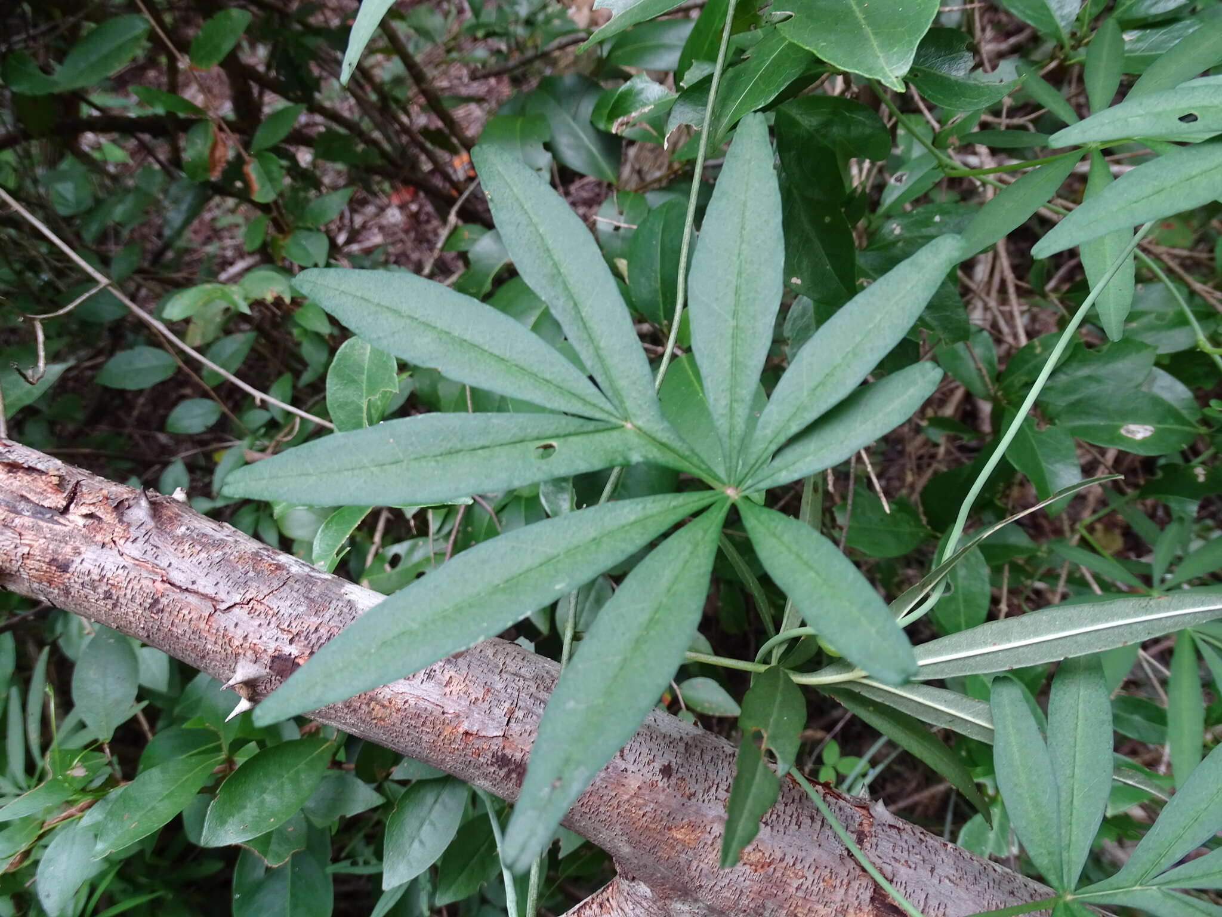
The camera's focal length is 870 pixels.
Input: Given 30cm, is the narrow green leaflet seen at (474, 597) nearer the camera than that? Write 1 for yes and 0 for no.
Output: 1
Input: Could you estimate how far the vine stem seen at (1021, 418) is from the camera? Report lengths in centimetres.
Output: 19.0cm
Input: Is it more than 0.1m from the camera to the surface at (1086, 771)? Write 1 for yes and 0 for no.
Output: 1
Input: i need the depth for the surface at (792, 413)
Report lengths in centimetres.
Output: 17.8cm
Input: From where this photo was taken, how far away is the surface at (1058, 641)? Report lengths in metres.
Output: 0.197m
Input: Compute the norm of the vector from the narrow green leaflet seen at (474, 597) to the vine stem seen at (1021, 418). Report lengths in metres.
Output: 0.124m
